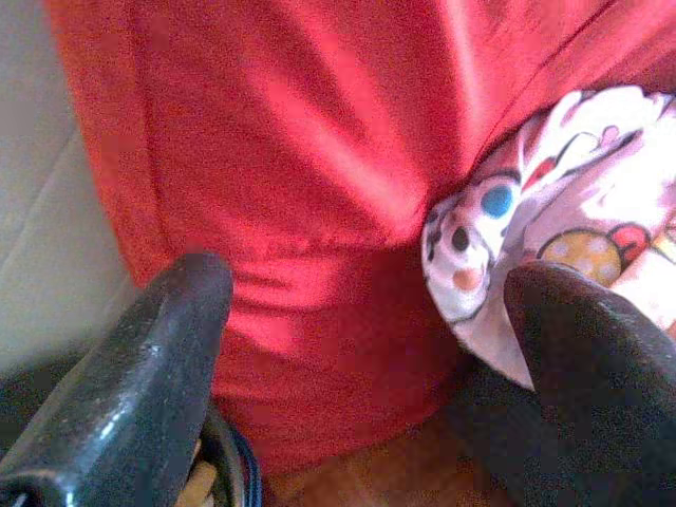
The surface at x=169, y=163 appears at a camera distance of 20.7 centimeters.
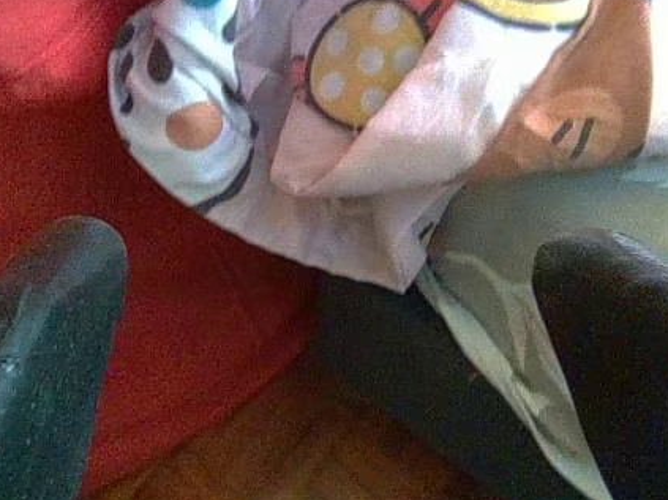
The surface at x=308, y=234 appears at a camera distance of 35.3 centimeters.
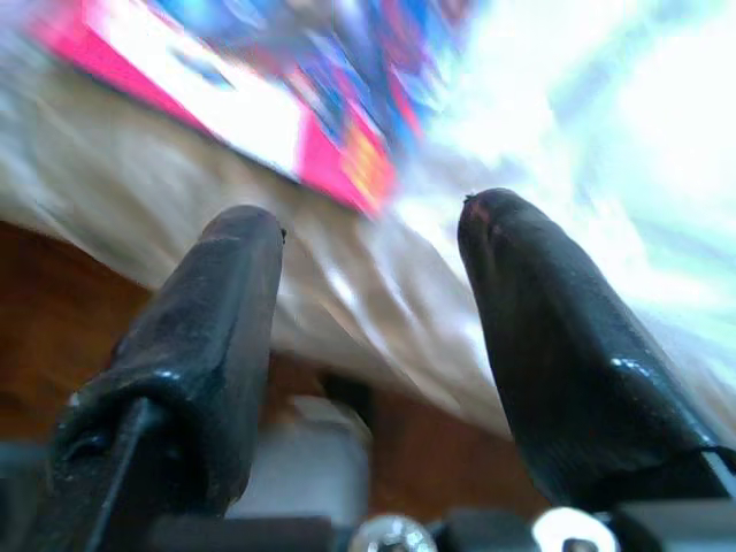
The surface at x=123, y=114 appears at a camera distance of 26.0 centimeters.
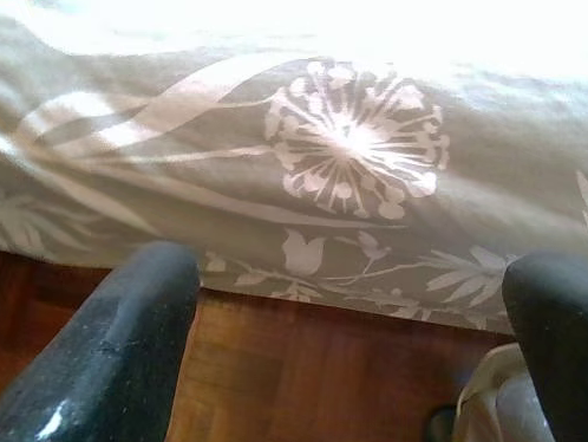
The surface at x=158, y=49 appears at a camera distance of 23.9 centimeters.
